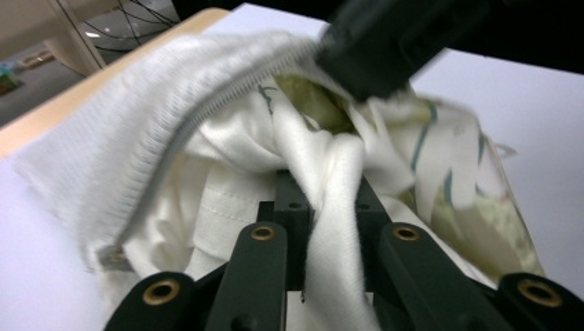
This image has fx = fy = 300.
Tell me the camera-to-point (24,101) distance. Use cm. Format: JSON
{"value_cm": 153.1}
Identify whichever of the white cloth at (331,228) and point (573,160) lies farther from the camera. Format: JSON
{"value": "point (573,160)"}
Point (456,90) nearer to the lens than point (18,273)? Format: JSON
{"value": false}
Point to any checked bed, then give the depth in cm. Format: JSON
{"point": null, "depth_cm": null}
